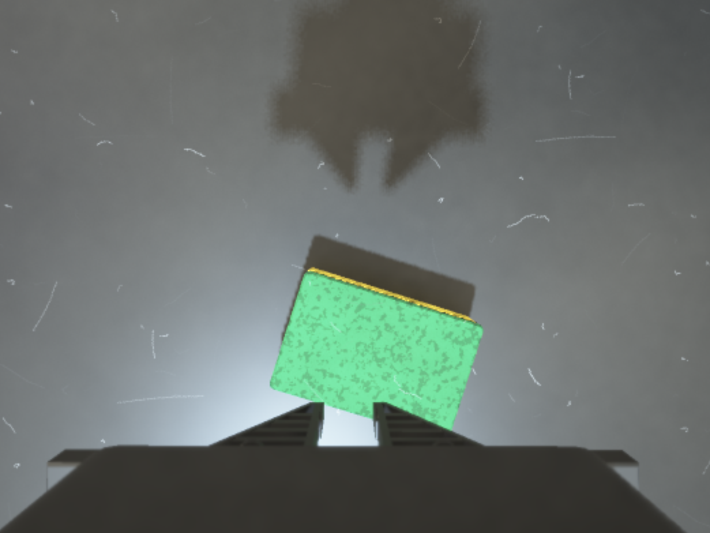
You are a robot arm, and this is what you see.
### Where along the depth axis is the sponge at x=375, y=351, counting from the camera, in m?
0.222 metres

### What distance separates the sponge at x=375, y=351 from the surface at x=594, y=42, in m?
0.204 metres

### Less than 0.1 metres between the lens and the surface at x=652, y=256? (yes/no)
no

